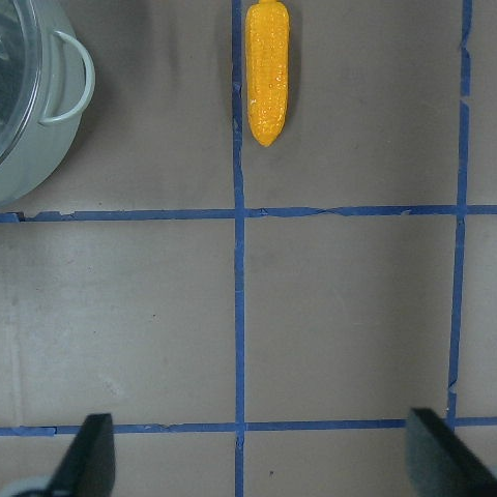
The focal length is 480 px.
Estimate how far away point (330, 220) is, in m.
0.514
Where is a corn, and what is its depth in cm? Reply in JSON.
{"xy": [267, 20], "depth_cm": 45.5}
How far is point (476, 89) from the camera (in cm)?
50.0
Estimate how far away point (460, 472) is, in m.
0.112
